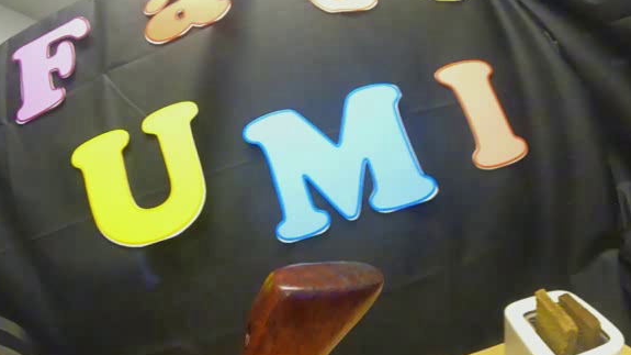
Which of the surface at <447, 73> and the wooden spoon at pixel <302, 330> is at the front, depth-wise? wooden spoon at pixel <302, 330>
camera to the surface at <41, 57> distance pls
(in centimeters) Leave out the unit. 81.9
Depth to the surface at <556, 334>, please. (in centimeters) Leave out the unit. 33.5
